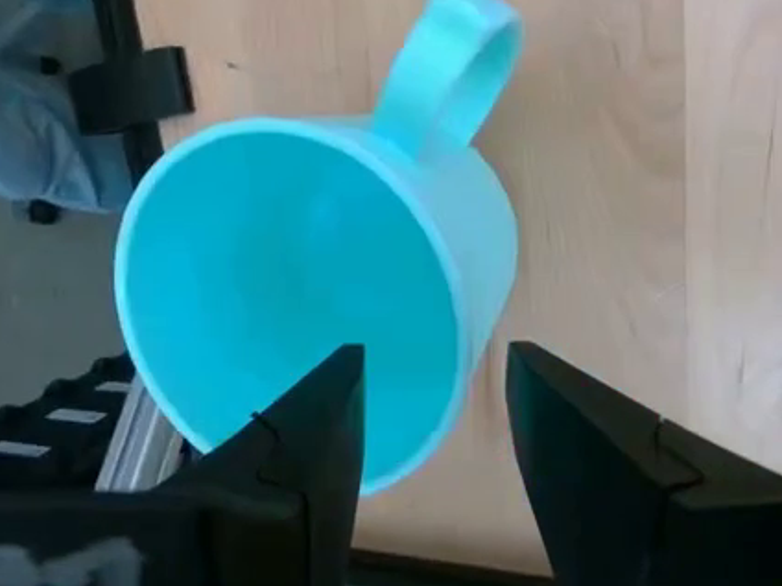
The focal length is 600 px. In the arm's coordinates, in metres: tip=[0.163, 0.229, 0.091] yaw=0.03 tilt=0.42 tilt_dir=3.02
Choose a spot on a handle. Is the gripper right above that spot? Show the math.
Handle: at (452, 45)
Spot straight below the gripper: (461, 330)
Gap right in the image ≈ -0.005 m
Gap up in the image ≈ 0.056 m
Image right, in the arm's axes = (cos(yaw), sin(yaw)) = (cos(0.03), sin(0.03)) = (1.000, 0.030)
Image up, in the arm's axes = (-sin(yaw), cos(yaw)) = (-0.030, 1.000)
Move = gap right * image right + gap up * image up = -0.005 * (1.000, 0.030) + 0.056 * (-0.030, 1.000) = (-0.007, 0.056) m
Goal = tip + move = (0.163, 0.229) + (-0.007, 0.056) = (0.156, 0.285) m
Distance to move = sqrt((-0.007)^2 + 0.056^2) = 0.056 m
Lined up (within 0.02 m)? 0.056 >= 0.02, so no
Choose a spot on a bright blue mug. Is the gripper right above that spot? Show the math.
Bright blue mug: at (319, 281)
Spot straight below the gripper: (461, 330)
Gap right in the image ≈ -0.053 m
Gap up in the image ≈ -0.007 m, ignoring height (the point only appears above the landing spot because of the viewpoint)
Image right, in the arm's axes = (cos(yaw), sin(yaw)) = (cos(0.03), sin(0.03)) = (1.000, 0.030)
Image up, in the arm's axes = (-sin(yaw), cos(yaw)) = (-0.030, 1.000)
Move = gap right * image right + gap up * image up = -0.053 * (1.000, 0.030) + (-0.007) * (-0.030, 1.000) = (-0.053, -0.009) m
Goal = tip + move = (0.163, 0.229) + (-0.053, -0.009) = (0.110, 0.220) m
Distance to move = sqrt((-0.053)^2 + (-0.009)^2) = 0.054 m
Lined up (within 0.02 m)? 0.054 >= 0.02, so no
